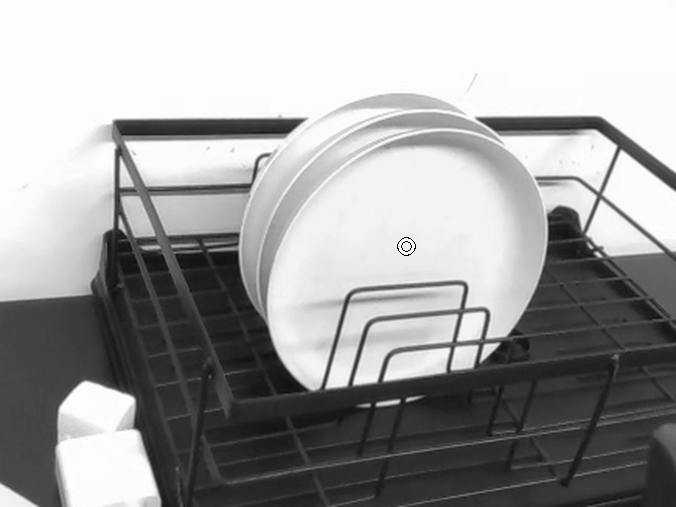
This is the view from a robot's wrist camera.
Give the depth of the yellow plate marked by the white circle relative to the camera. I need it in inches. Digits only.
24.5
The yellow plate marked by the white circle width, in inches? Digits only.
7.8
